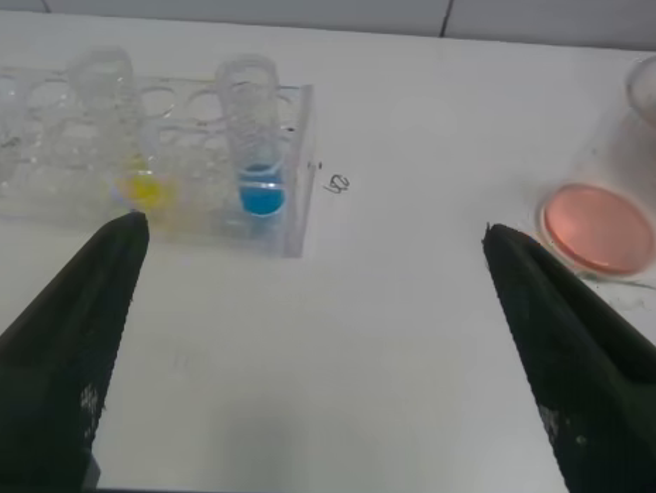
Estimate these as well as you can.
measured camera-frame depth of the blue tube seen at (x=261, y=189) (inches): 10.7
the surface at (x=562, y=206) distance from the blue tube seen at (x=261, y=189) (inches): 8.3
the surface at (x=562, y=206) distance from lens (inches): 13.2
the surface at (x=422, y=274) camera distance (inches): 11.9
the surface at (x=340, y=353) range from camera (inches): 10.6
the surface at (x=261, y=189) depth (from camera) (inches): 10.7
